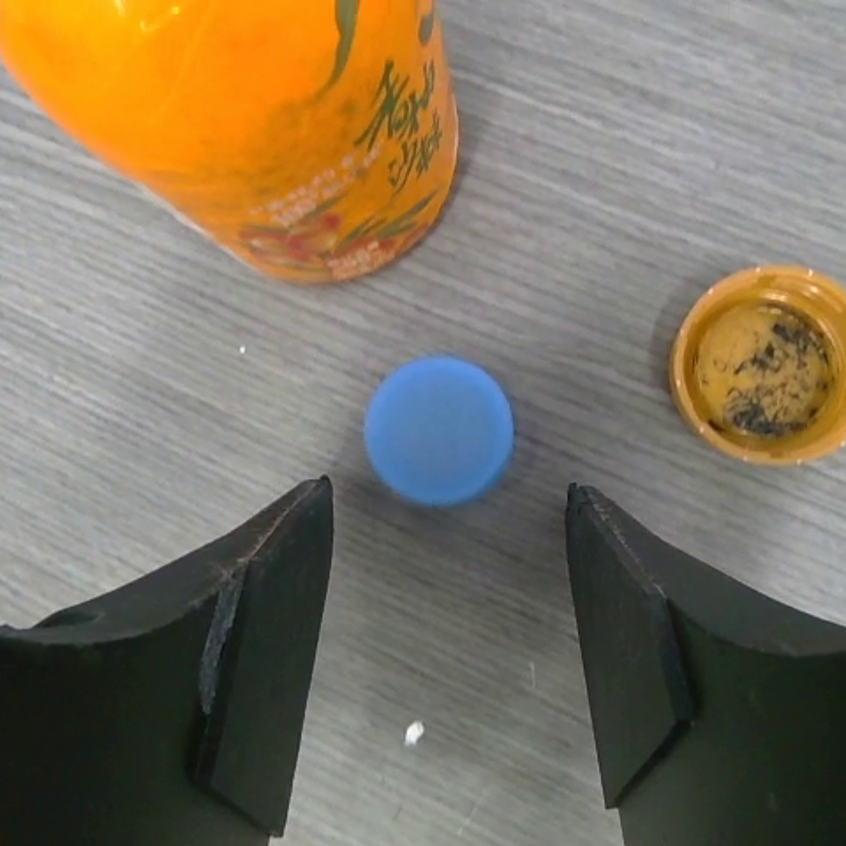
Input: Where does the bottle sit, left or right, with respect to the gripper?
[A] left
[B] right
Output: A
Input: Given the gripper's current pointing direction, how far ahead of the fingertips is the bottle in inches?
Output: 0.3 in
